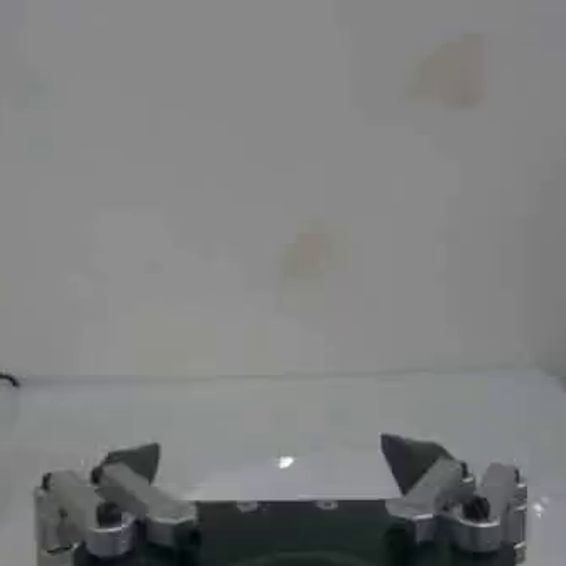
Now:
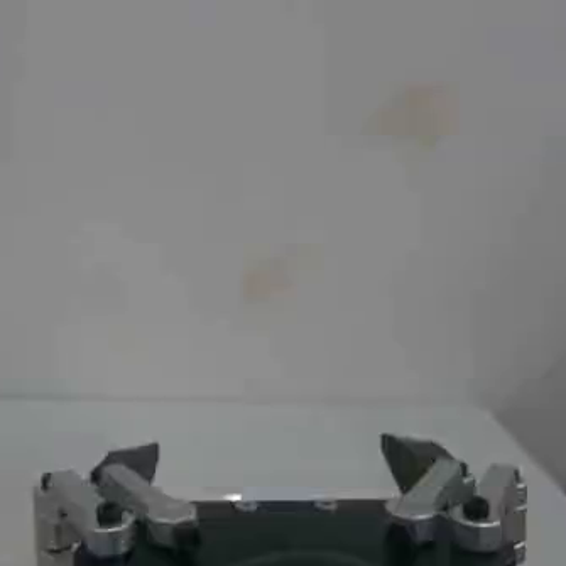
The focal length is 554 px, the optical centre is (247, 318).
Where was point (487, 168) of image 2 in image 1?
[530, 121]
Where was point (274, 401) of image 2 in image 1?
[323, 375]
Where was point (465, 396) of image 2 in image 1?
[521, 361]
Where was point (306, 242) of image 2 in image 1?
[346, 211]
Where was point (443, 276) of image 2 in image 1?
[490, 237]
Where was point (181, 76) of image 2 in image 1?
[212, 54]
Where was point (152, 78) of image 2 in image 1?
[184, 58]
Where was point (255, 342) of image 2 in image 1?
[301, 316]
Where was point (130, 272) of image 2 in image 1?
[173, 254]
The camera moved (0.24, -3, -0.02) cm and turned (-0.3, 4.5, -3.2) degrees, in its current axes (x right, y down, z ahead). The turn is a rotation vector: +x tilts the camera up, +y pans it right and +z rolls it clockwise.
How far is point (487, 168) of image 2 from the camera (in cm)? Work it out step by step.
Match in image 1: (530, 121)
Lens distortion: small
Without the rotation = (530, 121) rotated by (0.3, -4.5, 3.2) degrees = (488, 139)
Shift in y = 139 − 168 = -29 px
Pixels from centre = 139 − 318 = -179 px
Depth = (focal length × move down − pixels from centre × move ahead) / shift = (554 × (-3) − (-179) × (-0.02)) / (-29) = (-1662 − 3.58) / (-29) = -1665.58 / (-29) = 57.4 cm
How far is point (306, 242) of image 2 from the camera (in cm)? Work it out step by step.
Match in image 1: (346, 211)
Lens distortion: small
Without the rotation = (346, 211) rotated by (0.3, -4.5, 3.2) degrees = (308, 214)
Shift in y = 214 − 242 = -28 px
Pixels from centre = 214 − 318 = -104 px
Depth = (focal length × move down − pixels from centre × move ahead) / shift = (554 × (-3) − (-104) × (-0.02)) / (-28) = (-1662 − 2.08) / (-28) = -1664.08 / (-28) = 59.4 cm
